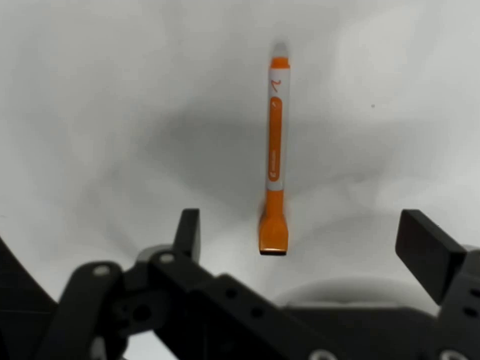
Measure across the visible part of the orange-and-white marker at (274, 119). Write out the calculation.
True size: about 12.9 cm
Edge pixels: (273, 255), (275, 43)
Size in the image = sqrt((275 - 273)^2 + (255 - 43)^2) = 212 px
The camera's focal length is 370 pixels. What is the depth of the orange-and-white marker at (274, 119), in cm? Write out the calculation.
Depth = focal length * true size / size in the image = 370 * 12.9 / 212 = 22.5 cm
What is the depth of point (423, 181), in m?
0.221
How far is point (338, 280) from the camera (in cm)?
25.2
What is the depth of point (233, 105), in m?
0.208
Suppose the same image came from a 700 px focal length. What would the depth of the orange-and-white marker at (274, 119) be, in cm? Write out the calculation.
Depth = focal length * true size / size in the image = 700 * 12.9 / 212 = 42.6 cm
